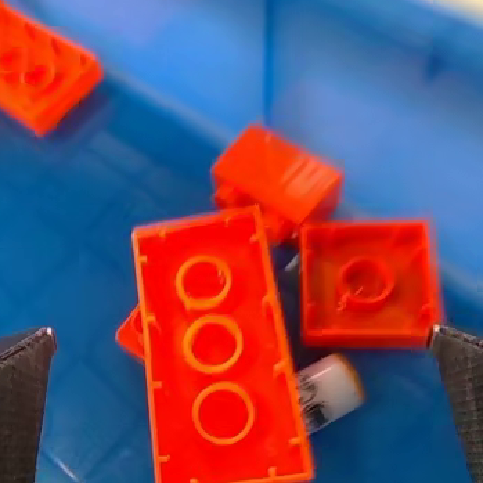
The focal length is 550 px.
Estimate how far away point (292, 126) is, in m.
0.172
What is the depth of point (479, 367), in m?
0.088
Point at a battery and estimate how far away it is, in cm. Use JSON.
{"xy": [328, 390], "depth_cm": 13.3}
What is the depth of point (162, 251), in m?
0.137
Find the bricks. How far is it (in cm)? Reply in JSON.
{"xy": [217, 348], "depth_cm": 12.9}
